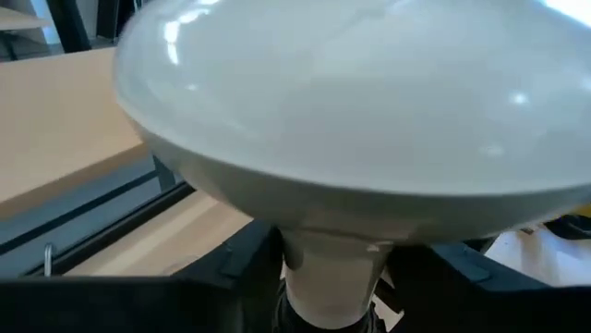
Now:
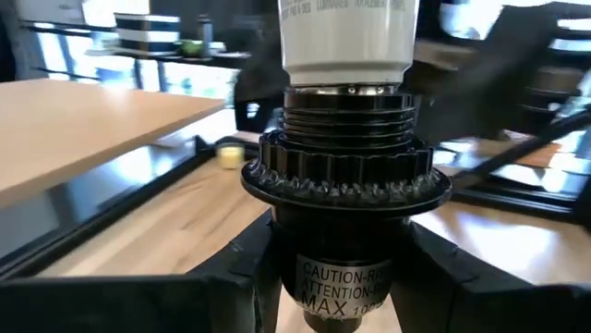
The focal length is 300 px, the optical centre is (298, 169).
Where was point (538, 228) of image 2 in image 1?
out of view
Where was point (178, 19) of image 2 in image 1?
out of view
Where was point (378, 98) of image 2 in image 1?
moved
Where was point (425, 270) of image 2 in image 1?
on the gripper
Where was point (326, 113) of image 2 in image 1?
moved
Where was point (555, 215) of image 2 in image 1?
out of view
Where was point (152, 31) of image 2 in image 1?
out of view
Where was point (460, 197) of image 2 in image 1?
hidden
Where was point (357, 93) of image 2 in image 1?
moved
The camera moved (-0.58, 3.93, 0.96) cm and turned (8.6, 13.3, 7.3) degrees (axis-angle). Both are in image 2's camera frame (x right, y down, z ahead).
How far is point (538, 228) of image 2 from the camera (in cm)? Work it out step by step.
Same point in image 1: out of view, so can't triangulate
Estimated depth ≈ 51.4 cm
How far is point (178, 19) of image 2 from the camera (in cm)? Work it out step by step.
Same point in image 1: out of view, so can't triangulate
Estimated depth ≈ 234.9 cm
